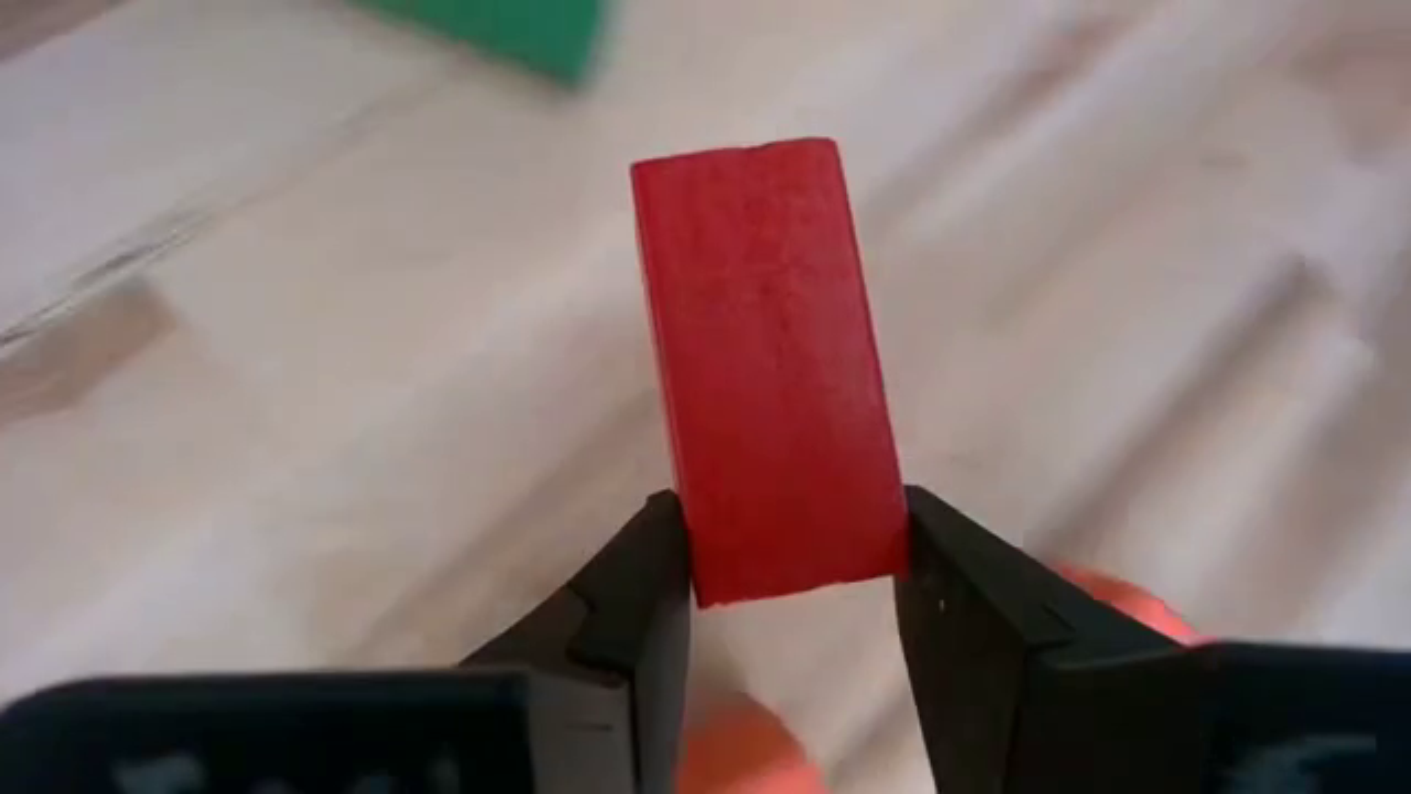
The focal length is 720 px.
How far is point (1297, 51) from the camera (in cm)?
23.4
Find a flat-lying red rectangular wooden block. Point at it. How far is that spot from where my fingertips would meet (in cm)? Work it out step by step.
Where the fingertips would meet: at (790, 521), depth ~ 10.9 cm
Flat-lying red rectangular wooden block: at (761, 323), depth ~ 9.8 cm
Ahead = object depth - fingertip depth = 9.8 - 10.9 = -1.1 cm
Right of the fingertips ~ -0.5 cm
Down from the fingertips ~ -2.9 cm
Straight-line distance = sqrt(ahead**2 + right**2 + down**2) = sqrt((-1.1)**2 + (-0.5)**2 + (-2.9)**2) = 3.1 cm
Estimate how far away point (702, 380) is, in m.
0.097
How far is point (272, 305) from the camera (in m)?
0.143
